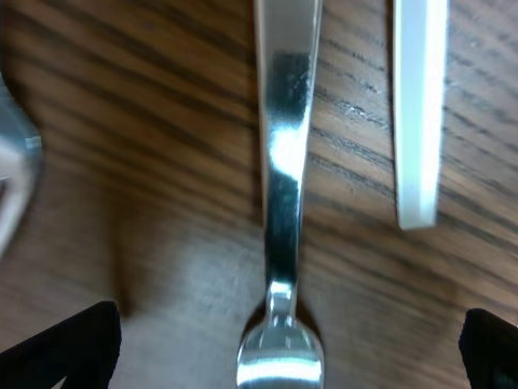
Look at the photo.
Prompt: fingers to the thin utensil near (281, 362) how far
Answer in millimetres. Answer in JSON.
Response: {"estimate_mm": 13}

